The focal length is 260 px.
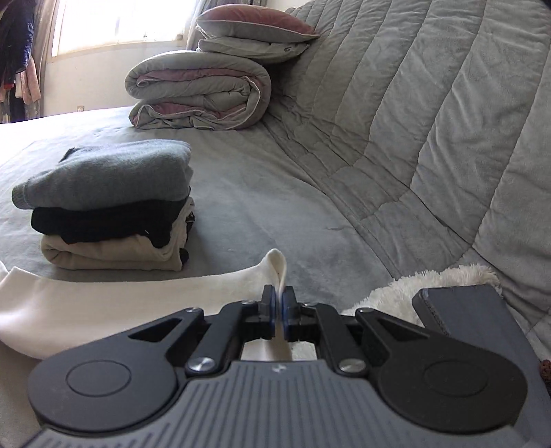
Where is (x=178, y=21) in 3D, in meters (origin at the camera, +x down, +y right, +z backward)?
(-1.928, -0.916, -1.671)

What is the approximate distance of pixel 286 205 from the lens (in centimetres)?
41.4

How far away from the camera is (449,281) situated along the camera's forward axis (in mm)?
199

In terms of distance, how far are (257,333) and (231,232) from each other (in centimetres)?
26.1

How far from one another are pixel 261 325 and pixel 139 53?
2.570 meters

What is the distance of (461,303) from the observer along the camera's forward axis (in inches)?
5.74

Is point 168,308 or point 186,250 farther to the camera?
point 186,250

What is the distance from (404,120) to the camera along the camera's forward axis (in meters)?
0.359

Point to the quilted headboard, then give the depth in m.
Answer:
(430, 120), 0.310 m

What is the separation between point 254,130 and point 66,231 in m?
0.708

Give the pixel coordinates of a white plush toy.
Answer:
[413, 289]

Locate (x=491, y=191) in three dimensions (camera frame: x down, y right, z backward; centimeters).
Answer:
(-4.4, 25.3, -22.1)

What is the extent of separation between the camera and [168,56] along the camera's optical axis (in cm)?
65.7

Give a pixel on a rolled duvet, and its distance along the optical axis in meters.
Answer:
(200,89), 0.739 meters

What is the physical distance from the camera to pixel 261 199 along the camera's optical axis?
1.395 feet

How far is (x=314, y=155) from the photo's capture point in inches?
22.08

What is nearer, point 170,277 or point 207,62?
point 170,277

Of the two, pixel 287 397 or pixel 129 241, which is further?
pixel 129 241

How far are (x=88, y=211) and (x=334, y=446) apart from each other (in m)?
0.274

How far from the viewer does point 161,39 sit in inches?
66.21
